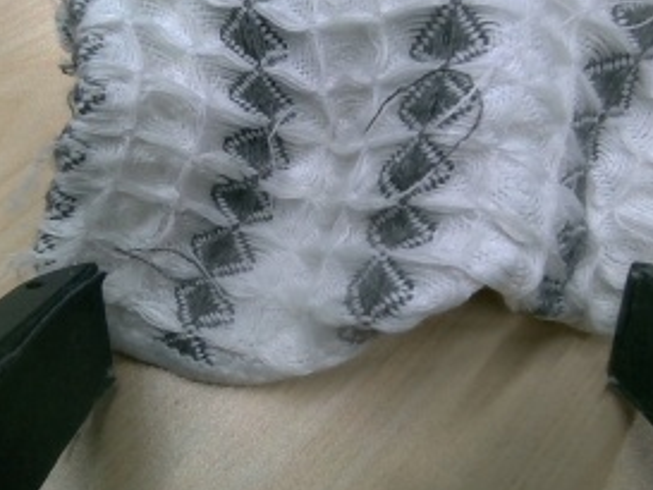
Q: Depth reading at the spot at pixel (197, 25) (inches)?
A: approx. 3.6 inches
Q: Is the spot at pixel (565, 259) in excess of 2 inches from the lens? (Y/N)
A: Y
Q: In this picture, how far from the camera is the spot at pixel (336, 197) (inches)?
A: approx. 3.7 inches
Q: In the actual world, the spot at pixel (197, 25) is how far from the spot at pixel (565, 259) (inches)?
A: approx. 3.0 inches
